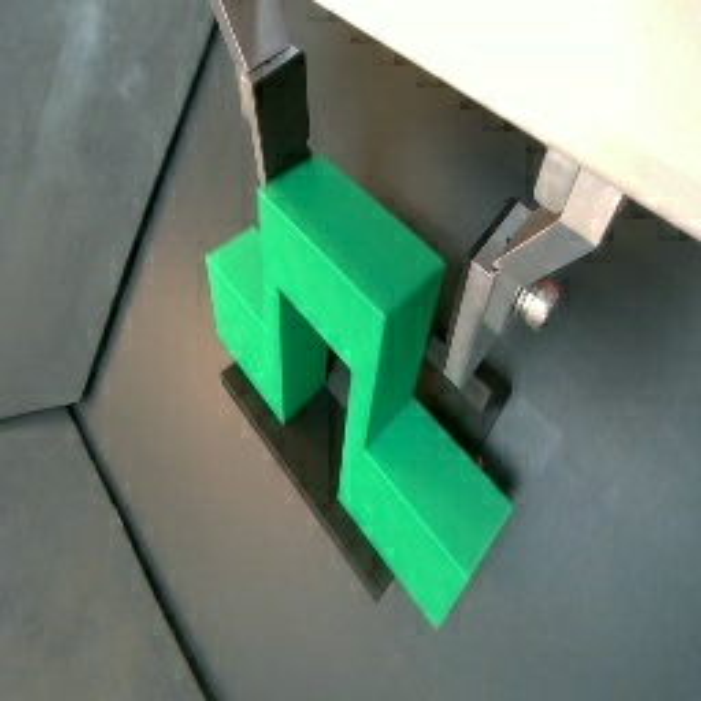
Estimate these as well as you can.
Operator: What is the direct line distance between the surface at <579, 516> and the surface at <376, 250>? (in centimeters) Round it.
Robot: Around 12cm.
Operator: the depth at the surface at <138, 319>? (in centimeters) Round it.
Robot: 33cm.
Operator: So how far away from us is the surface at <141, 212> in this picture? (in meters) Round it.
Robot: Depth: 0.32m.
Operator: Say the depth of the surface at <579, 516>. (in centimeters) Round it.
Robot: It's 18cm away.
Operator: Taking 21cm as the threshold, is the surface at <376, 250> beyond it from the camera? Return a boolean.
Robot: false
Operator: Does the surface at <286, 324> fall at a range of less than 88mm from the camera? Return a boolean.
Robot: false
